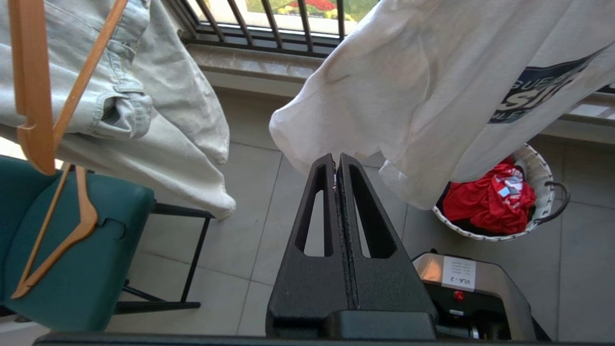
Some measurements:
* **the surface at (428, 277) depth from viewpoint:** 966 mm
